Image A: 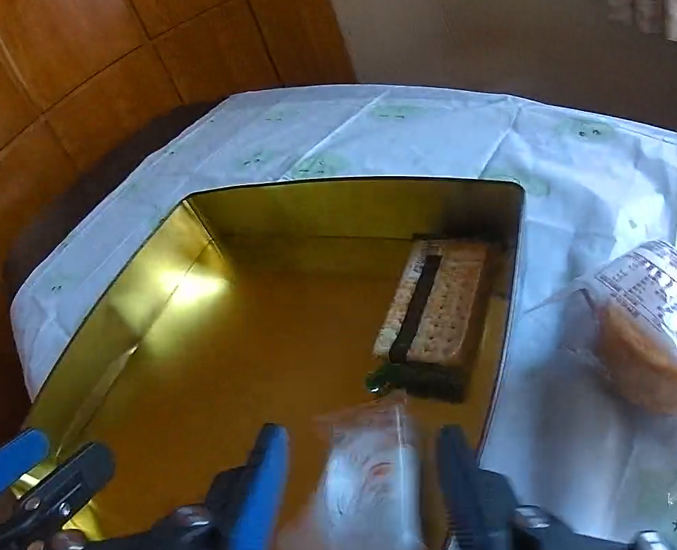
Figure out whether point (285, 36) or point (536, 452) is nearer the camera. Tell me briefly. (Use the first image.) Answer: Point (536, 452) is nearer the lens.
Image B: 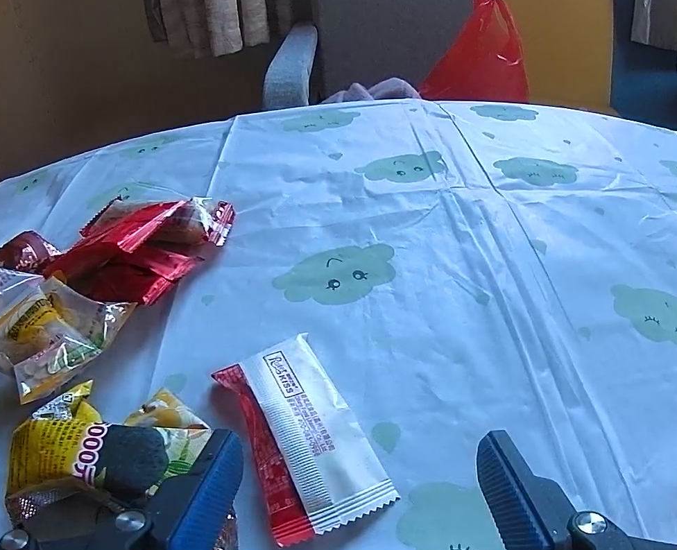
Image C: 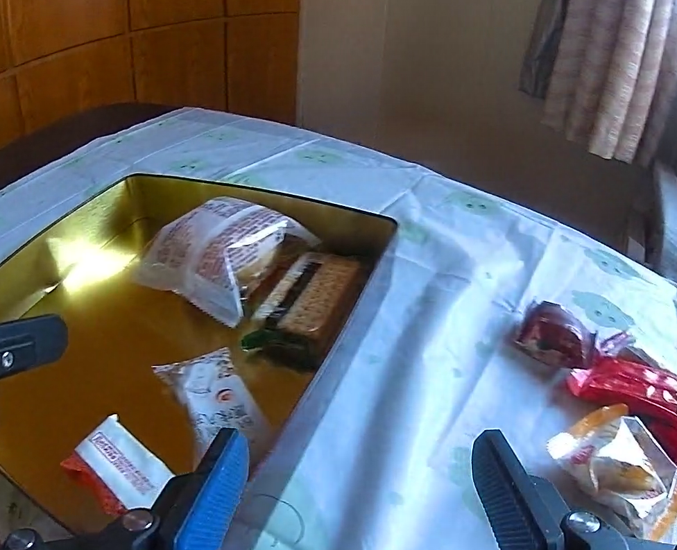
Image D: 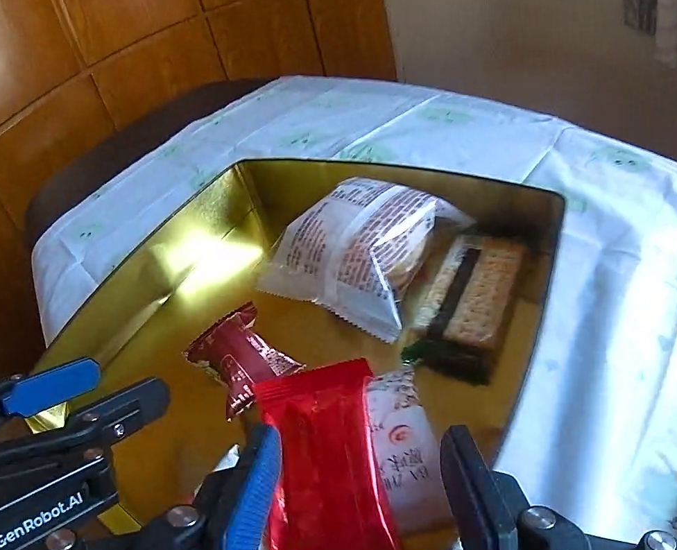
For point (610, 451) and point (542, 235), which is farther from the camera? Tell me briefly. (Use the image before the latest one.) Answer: Point (542, 235), I'd say.
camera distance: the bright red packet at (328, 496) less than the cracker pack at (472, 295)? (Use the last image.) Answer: yes
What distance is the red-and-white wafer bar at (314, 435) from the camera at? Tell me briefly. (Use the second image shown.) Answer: It's roughly 14.6cm from the lens.
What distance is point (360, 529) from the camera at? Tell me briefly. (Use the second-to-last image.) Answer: Around 17.8cm.
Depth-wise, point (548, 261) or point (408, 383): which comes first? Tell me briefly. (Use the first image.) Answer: That would be point (408, 383).
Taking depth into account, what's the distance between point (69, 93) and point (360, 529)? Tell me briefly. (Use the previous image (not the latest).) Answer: That's roughly 133.8cm.
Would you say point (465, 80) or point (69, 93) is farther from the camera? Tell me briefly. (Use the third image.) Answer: Point (465, 80), by depth.
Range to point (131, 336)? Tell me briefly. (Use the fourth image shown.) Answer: I'd estimate 30.6cm.
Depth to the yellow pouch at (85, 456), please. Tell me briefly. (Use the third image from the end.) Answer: 12.3cm, roughly.
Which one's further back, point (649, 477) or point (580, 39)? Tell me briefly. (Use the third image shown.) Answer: I'd go with point (580, 39).
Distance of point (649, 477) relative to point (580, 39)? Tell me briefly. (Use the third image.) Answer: Straight line: 105.6cm.
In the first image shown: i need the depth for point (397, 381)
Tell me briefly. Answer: Close to 21.5cm.
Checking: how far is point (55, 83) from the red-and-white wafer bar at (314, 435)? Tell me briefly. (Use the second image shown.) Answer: About 165.3cm apart.
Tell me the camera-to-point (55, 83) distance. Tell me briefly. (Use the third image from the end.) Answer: Close to 118.8cm.
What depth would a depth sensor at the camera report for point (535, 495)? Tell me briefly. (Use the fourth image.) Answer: Close to 16.3cm.
